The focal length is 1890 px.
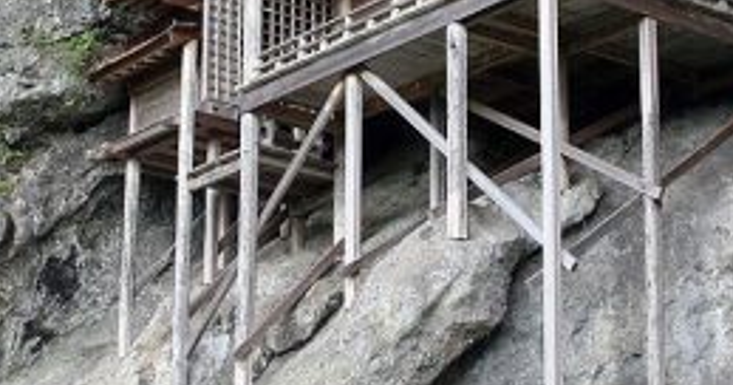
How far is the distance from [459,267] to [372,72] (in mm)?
2587

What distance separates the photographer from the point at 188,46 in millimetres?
21667

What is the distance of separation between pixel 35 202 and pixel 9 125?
109cm

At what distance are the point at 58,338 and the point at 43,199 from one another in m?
1.78

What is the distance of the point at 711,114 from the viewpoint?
1871 centimetres

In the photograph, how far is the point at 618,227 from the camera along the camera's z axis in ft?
57.8

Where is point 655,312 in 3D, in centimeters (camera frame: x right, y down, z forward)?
(239, 99, 1571)

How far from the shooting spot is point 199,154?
22.8m

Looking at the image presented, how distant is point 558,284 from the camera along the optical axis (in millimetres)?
15837

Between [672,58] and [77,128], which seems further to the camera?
[77,128]

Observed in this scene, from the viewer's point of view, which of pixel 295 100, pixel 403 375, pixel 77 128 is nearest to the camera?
pixel 403 375

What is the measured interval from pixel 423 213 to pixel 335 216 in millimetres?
1484

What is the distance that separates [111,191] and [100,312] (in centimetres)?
157

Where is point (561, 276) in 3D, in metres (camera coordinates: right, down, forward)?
(1.78, 0.76, 17.27)

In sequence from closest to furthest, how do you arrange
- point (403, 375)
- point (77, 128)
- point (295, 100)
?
point (403, 375) < point (295, 100) < point (77, 128)

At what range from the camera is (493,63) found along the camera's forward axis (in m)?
18.8

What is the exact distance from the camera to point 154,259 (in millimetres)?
23938

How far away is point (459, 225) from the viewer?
17.0 m

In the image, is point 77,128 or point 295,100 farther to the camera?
point 77,128

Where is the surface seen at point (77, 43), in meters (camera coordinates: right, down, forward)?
(-3.68, -1.89, 24.02)

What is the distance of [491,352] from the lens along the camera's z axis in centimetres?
1686

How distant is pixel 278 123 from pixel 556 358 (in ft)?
21.9

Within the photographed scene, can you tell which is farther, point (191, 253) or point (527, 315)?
point (191, 253)
